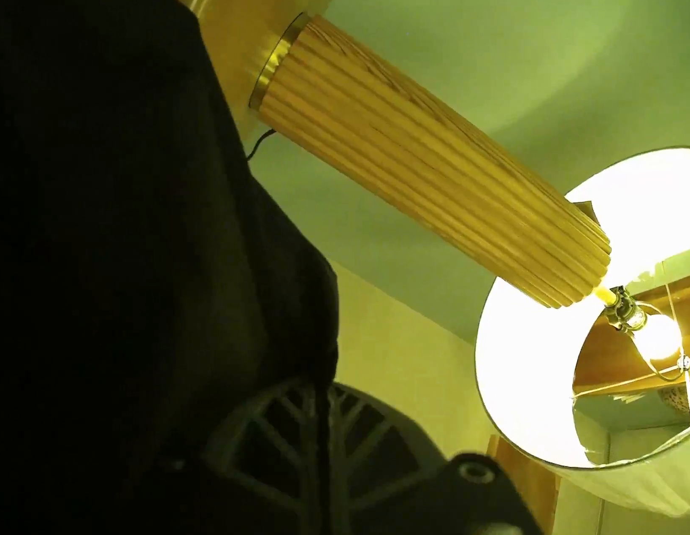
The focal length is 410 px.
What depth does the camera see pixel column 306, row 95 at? roughly 37.1 centimetres
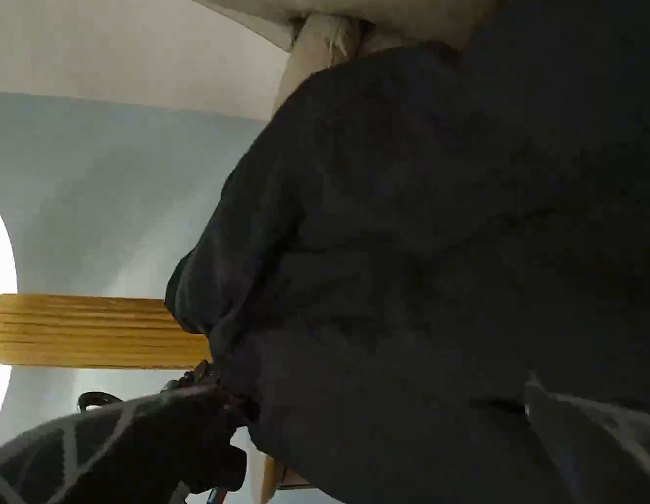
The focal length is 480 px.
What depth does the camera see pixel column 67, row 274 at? roughly 120.6 centimetres
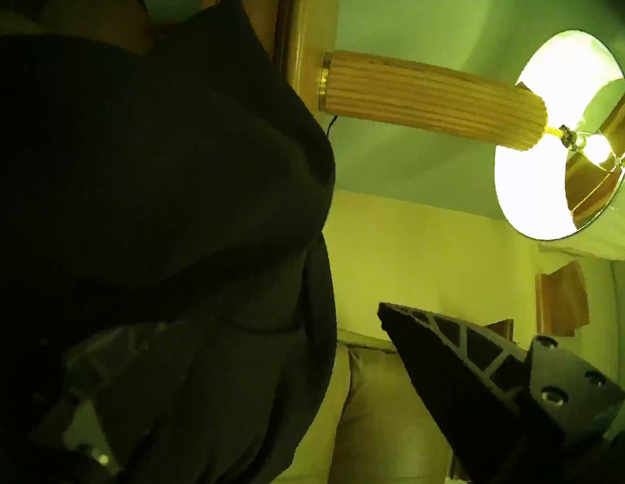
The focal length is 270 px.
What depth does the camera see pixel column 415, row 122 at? roughly 48.0 centimetres
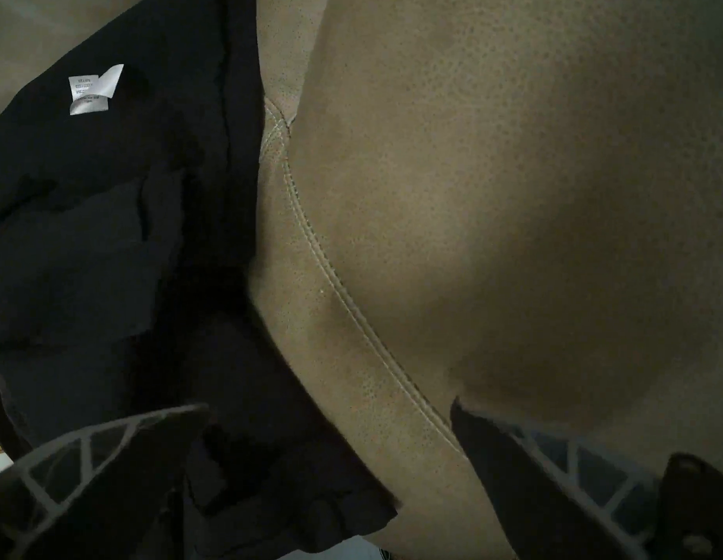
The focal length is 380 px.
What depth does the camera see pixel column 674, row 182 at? roughly 7.4 centimetres
